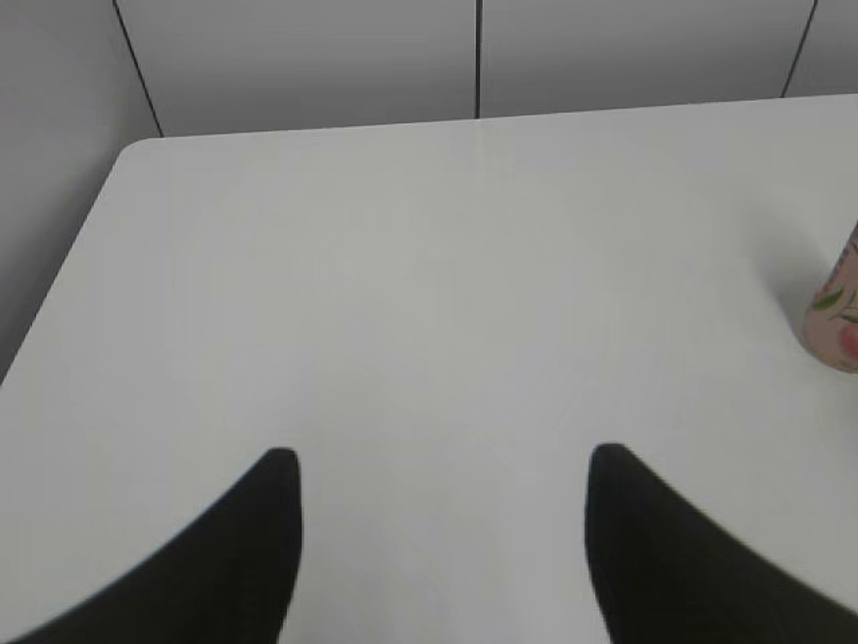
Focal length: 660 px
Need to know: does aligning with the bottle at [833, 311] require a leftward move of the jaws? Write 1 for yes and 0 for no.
0
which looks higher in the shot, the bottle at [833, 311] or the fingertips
The bottle at [833, 311]
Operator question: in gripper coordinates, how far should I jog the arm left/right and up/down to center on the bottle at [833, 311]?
Right by 273 millimetres, then down by 96 millimetres
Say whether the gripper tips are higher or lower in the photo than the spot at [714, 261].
Lower
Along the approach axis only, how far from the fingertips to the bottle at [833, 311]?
Approximately 327 millimetres
